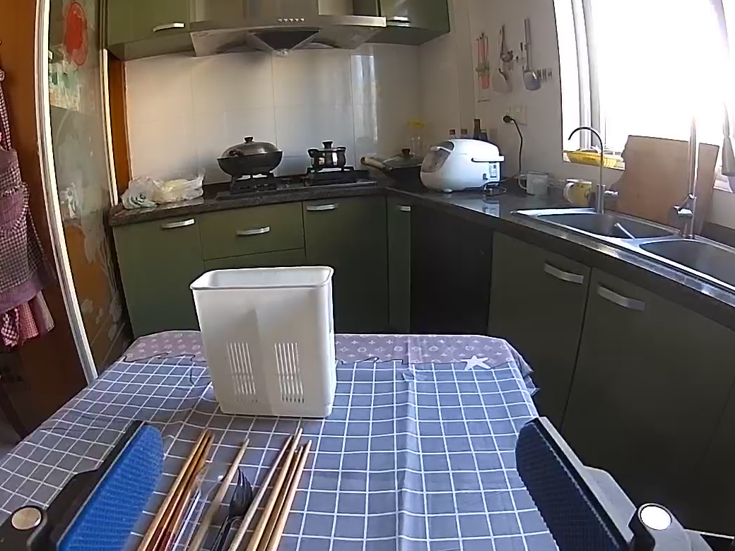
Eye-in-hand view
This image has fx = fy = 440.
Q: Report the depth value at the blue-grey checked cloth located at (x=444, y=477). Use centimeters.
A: 37.1 centimeters, roughly.
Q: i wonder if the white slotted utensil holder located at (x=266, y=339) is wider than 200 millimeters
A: no
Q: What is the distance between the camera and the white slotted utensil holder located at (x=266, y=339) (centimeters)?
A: Estimated at 43.8 centimeters.
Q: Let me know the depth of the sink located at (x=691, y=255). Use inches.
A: The depth is 32.6 inches.
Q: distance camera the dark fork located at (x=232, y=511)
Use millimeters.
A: Looks like 342 millimeters.
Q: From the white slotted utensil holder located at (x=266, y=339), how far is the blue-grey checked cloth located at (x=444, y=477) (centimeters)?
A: Straight line: 22.1 centimeters.
